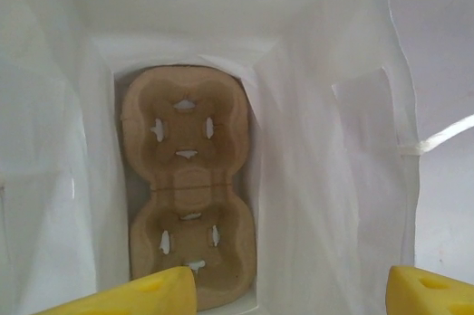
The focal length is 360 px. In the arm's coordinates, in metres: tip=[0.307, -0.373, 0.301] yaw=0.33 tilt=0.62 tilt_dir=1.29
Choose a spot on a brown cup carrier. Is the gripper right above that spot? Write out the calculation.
Brown cup carrier: at (185, 185)
Spot straight below the gripper: (188, 205)
Error right in the picture ≈ -0.003 m
Error up in the picture ≈ 0.018 m
Picture right, in the arm's axes = (cos(yaw), sin(yaw)) = (cos(0.33), sin(0.33)) = (0.946, 0.324)
Picture up, in the arm's axes = (-sin(yaw), cos(yaw)) = (-0.324, 0.946)
Move = error right × picture right + error up × picture up = -0.003 × (0.946, 0.324) + 0.018 × (-0.324, 0.946) = (-0.009, 0.016) m
Goal = tip + move = (0.307, -0.373) + (-0.009, 0.016) = (0.298, -0.357) m
Length of the move = √((-0.009)² + 0.016²) = 0.018 m
Lined up (within 0.02 m)? 0.018 < 0.02, so yes
